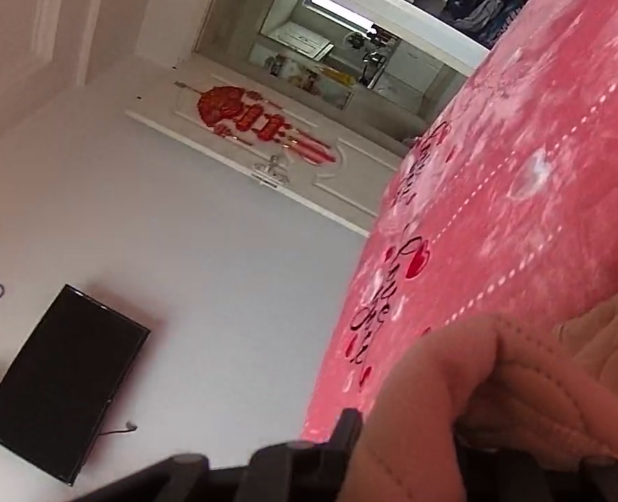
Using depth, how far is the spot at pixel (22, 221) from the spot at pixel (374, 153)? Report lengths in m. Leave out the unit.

2.1

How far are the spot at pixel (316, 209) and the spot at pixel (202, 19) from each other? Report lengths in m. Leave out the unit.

1.4

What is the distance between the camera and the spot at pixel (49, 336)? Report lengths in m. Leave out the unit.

1.7

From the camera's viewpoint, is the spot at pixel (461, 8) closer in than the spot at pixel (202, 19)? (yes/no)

yes

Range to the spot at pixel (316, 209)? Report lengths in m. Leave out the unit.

2.7

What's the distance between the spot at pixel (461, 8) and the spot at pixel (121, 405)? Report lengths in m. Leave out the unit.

2.2

